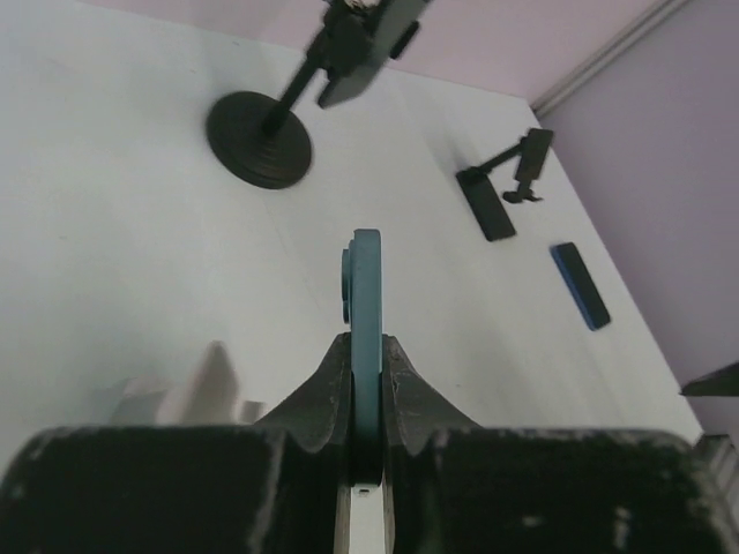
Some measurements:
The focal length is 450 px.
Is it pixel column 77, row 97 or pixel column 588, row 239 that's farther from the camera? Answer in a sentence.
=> Of pixel column 77, row 97 and pixel column 588, row 239, the more distant from the viewpoint is pixel column 588, row 239.
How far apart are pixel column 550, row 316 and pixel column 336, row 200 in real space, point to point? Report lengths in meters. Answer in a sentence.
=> Going straight from pixel column 550, row 316 to pixel column 336, row 200 covers 0.360 metres.
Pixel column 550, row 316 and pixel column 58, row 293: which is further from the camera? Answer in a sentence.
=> Seen from the camera, of pixel column 550, row 316 and pixel column 58, row 293 the further one is pixel column 550, row 316.
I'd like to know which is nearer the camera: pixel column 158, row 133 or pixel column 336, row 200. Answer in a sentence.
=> Depth-wise, of pixel column 158, row 133 and pixel column 336, row 200, the nearer is pixel column 158, row 133.
